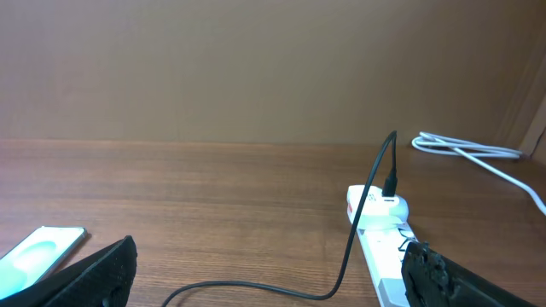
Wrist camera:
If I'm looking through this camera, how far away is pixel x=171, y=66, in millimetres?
577mm
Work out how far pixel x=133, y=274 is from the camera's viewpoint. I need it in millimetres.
94mm
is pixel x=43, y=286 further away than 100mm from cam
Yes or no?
No
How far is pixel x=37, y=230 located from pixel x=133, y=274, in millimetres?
377mm
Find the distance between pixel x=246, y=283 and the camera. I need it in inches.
11.8in
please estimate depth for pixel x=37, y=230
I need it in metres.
0.361m
